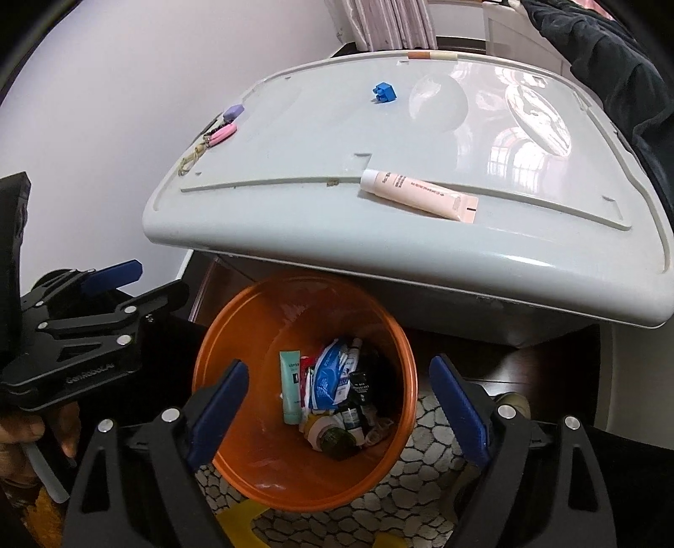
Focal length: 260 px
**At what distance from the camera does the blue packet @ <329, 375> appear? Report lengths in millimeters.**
Somewhere near 363 mm.

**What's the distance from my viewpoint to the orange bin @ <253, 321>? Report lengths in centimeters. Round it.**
The orange bin @ <253, 321> sits about 31 cm away.

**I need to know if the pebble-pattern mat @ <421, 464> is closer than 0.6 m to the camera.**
yep

